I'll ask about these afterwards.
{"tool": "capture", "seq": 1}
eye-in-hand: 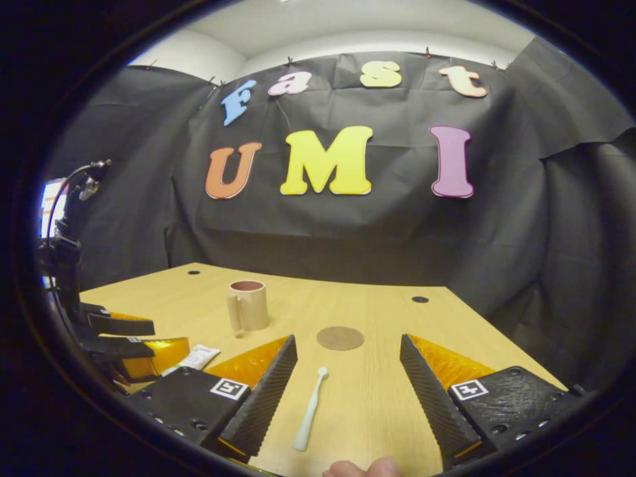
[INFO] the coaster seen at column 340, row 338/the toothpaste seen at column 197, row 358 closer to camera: toothpaste
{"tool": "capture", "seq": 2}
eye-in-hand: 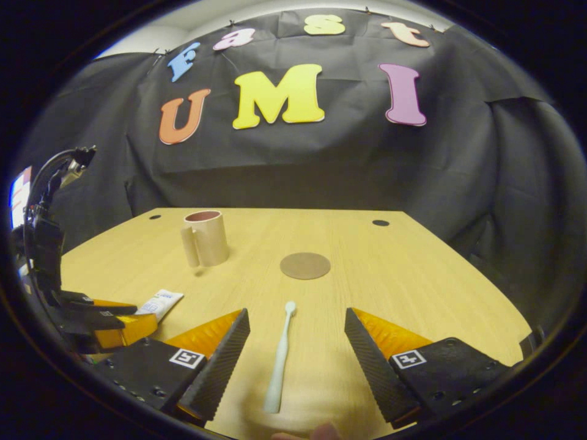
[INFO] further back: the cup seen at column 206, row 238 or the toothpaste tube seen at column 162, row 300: cup
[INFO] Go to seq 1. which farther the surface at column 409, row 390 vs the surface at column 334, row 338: surface at column 334, row 338
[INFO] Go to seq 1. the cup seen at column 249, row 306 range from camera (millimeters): 376
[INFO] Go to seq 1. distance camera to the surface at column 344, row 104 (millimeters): 755
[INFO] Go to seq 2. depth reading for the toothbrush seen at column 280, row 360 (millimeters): 149
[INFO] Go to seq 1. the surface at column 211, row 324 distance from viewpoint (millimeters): 386
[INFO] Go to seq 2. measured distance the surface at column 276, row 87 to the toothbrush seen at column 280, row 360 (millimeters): 865
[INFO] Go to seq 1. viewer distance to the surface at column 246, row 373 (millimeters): 91
